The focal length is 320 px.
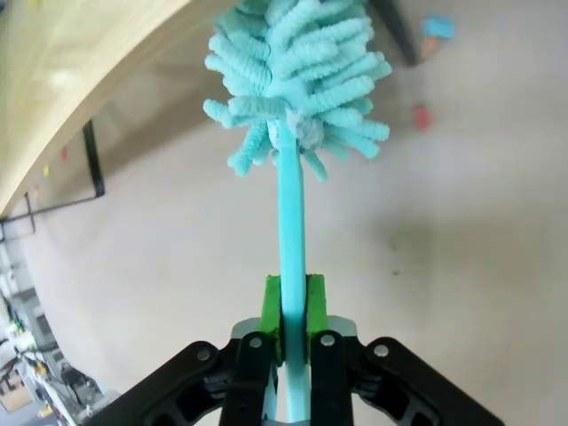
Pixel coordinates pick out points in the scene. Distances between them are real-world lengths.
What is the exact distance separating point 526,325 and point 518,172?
117 millimetres

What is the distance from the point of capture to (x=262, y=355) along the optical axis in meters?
0.094

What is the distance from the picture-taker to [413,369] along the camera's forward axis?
85mm

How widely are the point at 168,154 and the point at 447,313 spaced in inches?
11.71

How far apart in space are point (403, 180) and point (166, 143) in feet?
0.763

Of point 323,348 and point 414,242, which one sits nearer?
point 323,348

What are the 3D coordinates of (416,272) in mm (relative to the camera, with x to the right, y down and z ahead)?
(98, 39, 221)

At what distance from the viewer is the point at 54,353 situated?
63.60 inches

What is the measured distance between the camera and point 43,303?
2.312 feet

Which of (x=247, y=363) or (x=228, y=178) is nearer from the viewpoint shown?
(x=247, y=363)

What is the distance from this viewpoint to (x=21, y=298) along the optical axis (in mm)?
1572

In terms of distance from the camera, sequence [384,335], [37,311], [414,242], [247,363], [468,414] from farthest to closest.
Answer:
1. [37,311]
2. [384,335]
3. [414,242]
4. [247,363]
5. [468,414]

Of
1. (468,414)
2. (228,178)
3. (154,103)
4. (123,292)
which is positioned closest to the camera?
(468,414)

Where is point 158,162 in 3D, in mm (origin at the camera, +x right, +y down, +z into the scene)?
(-134, -61, 322)

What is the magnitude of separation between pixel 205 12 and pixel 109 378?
0.743 m

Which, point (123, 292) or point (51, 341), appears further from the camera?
point (51, 341)

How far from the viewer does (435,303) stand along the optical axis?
0.219 meters

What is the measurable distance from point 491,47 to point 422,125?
0.076 metres

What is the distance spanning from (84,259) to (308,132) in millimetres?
510

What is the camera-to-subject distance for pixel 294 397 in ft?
0.390

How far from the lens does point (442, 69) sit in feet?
0.582

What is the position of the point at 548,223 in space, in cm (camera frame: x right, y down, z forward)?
(18.1, 0.3, 16.5)

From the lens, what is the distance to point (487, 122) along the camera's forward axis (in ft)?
0.566
